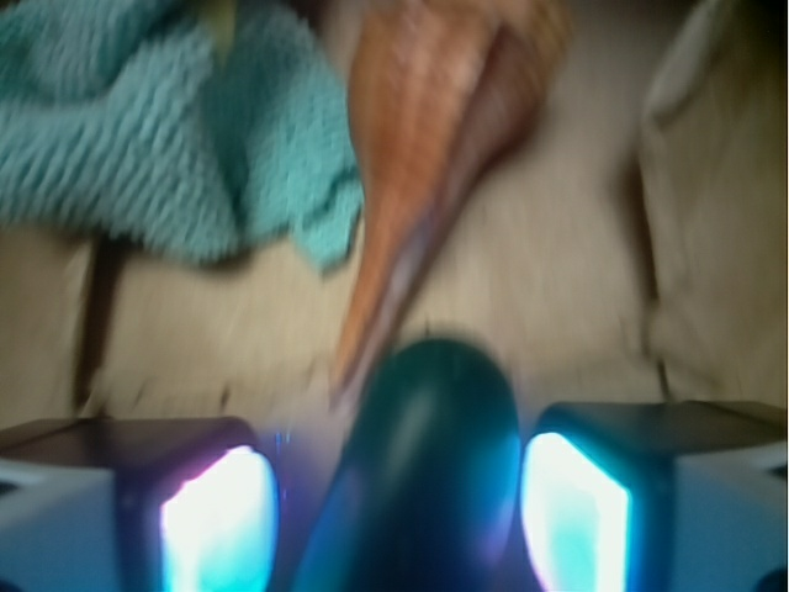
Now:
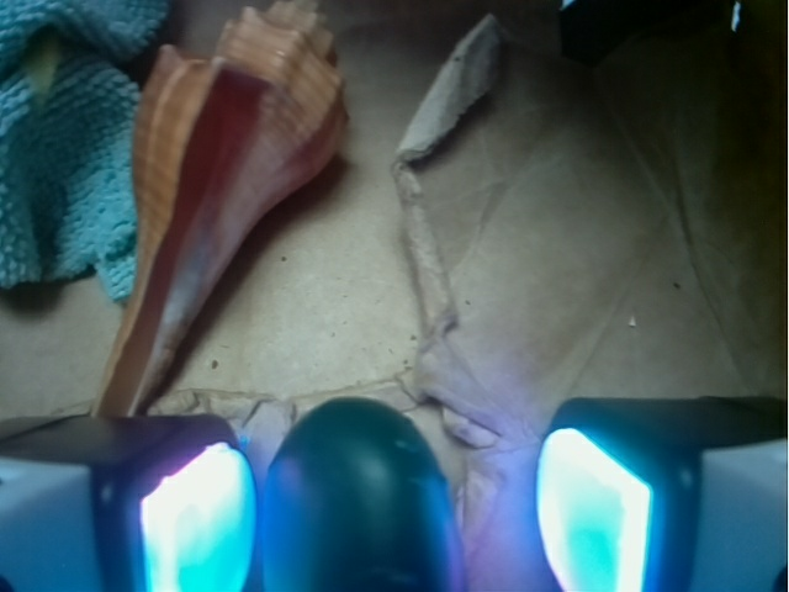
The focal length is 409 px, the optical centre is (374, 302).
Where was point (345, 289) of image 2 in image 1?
[555, 240]
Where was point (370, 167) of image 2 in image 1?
[566, 107]
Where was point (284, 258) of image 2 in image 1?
[485, 213]
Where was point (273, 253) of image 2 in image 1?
[475, 205]
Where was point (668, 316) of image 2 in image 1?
out of view
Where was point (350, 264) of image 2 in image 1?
[557, 214]
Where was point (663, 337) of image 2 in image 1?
out of view
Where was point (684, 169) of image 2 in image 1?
out of view
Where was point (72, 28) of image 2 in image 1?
out of view
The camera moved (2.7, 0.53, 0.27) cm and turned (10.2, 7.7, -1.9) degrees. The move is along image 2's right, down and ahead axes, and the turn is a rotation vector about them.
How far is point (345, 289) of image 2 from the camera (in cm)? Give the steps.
Same point in image 1: (555, 240)
Lens distortion: small
Corrected for the turn = (555, 240) rotated by (-10.2, -7.7, 1.9) degrees = (492, 319)
Parallax in x = 492 - 345 = 147 px
Pixels from centre = 492 - 374 = 118 px
Depth = (focal length * move right - pixels from centre * move ahead) / parallax = (409 * 2.7 - 118 * 0.27) / 147 = (1104.3 - 31.86) / 147 = 1072.44 / 147 = 7.3 cm
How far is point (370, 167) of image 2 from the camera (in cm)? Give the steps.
Same point in image 1: (566, 107)
Lens distortion: small
Corrected for the turn = (566, 107) rotated by (-10.2, -7.7, 1.9) degrees = (498, 202)
Parallax in x = 498 - 370 = 128 px
Pixels from centre = 498 - 374 = 124 px
Depth = (focal length * move right - pixels from centre * move ahead) / parallax = (409 * 2.7 - 124 * 0.27) / 128 = (1104.3 - 33.48) / 128 = 1070.82 / 128 = 8.4 cm
